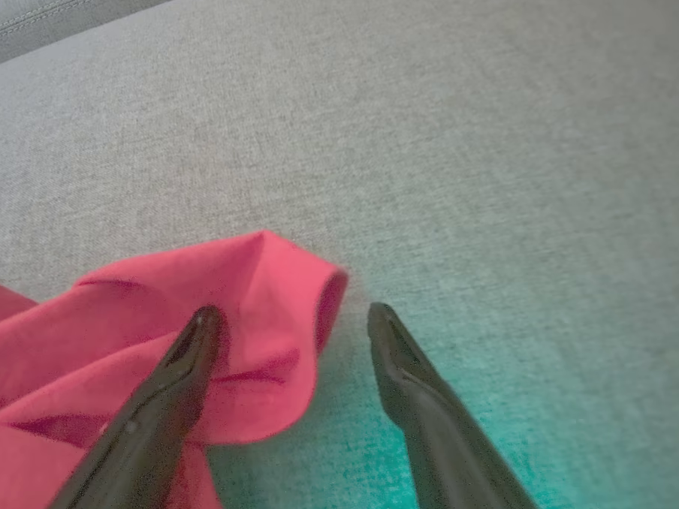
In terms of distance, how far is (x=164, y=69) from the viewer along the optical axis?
18.2 centimetres

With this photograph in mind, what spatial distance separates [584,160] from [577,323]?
6.0 cm

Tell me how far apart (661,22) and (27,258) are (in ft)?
0.92

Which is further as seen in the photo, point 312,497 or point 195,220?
point 195,220

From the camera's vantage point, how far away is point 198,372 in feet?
0.27

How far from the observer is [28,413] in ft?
0.25

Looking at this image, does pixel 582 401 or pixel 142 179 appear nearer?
pixel 582 401

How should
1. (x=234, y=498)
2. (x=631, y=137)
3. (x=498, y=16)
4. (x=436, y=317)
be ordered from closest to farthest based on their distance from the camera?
(x=234, y=498), (x=436, y=317), (x=631, y=137), (x=498, y=16)

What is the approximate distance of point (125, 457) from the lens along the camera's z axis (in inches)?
2.25

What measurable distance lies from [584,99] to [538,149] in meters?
0.03

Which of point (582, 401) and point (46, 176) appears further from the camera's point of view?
point (46, 176)

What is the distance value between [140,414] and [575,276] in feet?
0.40

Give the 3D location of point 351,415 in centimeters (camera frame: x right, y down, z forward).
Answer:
(0.3, 4.4, 9.9)

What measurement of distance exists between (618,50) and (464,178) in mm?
95

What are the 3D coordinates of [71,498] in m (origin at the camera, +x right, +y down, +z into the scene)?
(-0.041, 0.038, 0.048)

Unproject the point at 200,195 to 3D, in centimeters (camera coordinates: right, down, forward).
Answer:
(-5.3, -2.2, 13.7)

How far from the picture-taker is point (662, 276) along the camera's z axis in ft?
0.38

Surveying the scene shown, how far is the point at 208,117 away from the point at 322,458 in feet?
0.46

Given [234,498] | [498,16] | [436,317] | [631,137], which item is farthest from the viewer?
[498,16]

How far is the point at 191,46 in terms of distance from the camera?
19.3 cm

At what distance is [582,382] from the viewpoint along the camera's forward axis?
4.04 inches

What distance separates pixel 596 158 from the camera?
138mm

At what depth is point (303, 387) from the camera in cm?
9.7
